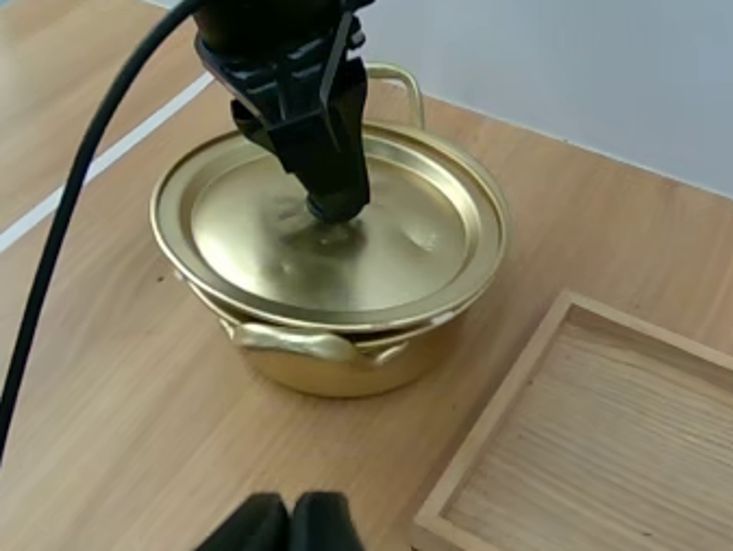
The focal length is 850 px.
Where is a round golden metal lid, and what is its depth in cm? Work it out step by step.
Pixel: (235, 227)
Edges: (159, 241), (506, 219)
Apparent span = √((506 − 159)² + (241 − 219)²) = 348 px
Physical span ≈ 16.7 cm
Distance = focal length × physical span ÷ apparent span = 850 × 16.7 ÷ 348 = 40.8 cm
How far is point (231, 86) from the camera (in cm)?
32.3
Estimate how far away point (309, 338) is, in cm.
35.5
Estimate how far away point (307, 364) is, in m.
0.401
